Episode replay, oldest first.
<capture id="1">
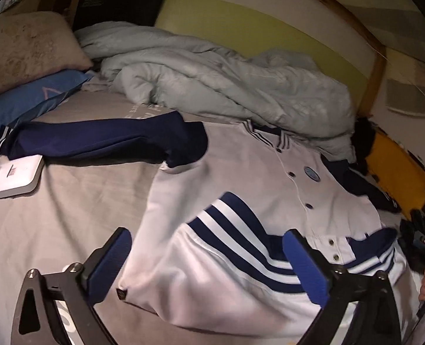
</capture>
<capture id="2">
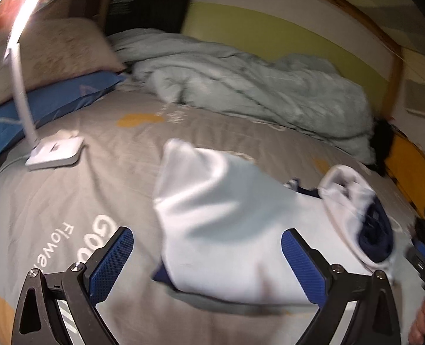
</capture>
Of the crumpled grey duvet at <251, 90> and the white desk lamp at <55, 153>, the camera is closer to the white desk lamp.
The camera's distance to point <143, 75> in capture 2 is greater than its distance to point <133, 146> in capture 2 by 273 millimeters.
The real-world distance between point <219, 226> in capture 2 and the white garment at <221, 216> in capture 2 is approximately 10 millimeters.
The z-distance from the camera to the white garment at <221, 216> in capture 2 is 174 millimeters.
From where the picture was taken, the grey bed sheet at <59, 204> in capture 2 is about 184 millimeters away.
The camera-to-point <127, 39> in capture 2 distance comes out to 574 millimeters.
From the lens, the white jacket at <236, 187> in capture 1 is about 325 millimeters away.
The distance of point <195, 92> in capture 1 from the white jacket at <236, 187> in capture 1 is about 340 millimeters.
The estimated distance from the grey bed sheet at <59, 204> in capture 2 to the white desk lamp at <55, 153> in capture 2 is 126 millimeters.
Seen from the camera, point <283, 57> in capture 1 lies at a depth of 733 millimeters.
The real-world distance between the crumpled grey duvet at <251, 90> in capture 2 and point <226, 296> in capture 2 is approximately 595 millimeters.
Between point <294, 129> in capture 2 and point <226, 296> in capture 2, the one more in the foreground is point <226, 296> in capture 2.
